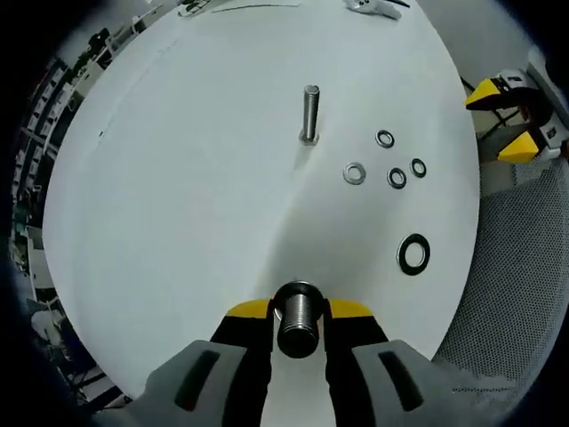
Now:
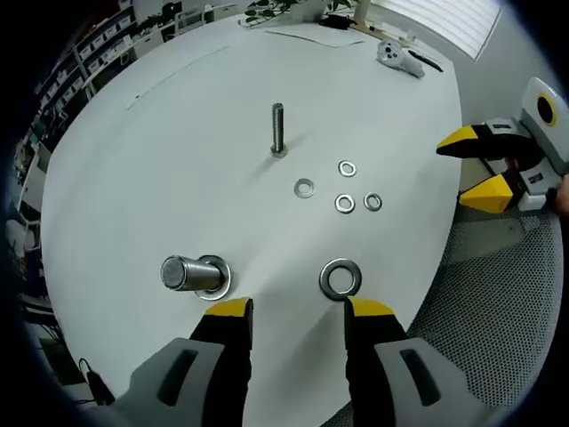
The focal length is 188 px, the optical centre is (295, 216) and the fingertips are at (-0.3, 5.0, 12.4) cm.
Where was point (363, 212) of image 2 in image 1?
[414, 181]
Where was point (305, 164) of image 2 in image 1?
[344, 146]
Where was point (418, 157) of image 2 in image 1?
[434, 107]
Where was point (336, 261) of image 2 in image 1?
[407, 237]
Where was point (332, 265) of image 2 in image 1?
[405, 242]
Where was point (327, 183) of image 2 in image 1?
[373, 161]
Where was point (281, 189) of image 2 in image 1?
[333, 180]
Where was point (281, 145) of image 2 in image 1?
[313, 132]
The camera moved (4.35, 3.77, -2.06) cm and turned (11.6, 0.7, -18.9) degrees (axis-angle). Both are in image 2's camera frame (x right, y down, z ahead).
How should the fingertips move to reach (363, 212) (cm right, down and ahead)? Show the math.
In image 1: (414, 181)
Lens distortion: too large to triangulate
Depth ≈ 16.8 cm
Right of the camera ≈ 6.4 cm
Down from the camera ≈ -0.4 cm
From the fingertips = (right, down, depth) − fingertips = (6.4, -0.4, 16.8) − (-0.3, 5.0, 12.4) = (6.7, -5.4, 4.4) cm
Between the fingers? no
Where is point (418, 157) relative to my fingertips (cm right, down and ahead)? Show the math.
In image 1: (434, 107)
Lens distortion: too large to triangulate
Depth ≈ 19.9 cm
Right of the camera ≈ 16.1 cm
Down from the camera ≈ -7.7 cm
From the fingertips = (right, down, depth) − fingertips = (16.1, -7.7, 19.9) − (-0.3, 5.0, 12.4) = (16.4, -12.7, 7.5) cm
Between the fingers? no
